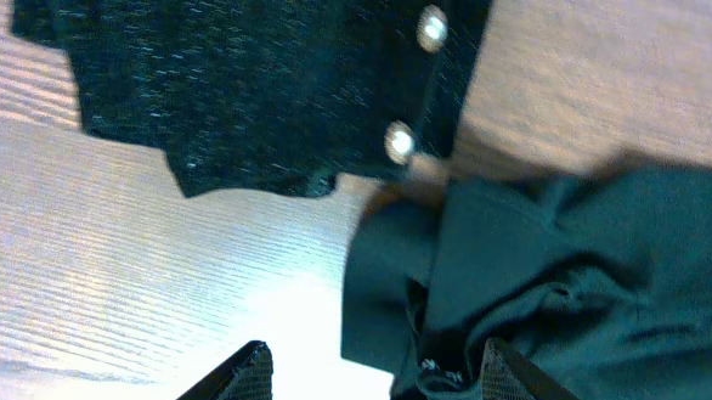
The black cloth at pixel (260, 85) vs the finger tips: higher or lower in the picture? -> Higher
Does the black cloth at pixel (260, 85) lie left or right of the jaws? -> Left
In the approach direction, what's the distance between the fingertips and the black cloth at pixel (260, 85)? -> ~7.5 in
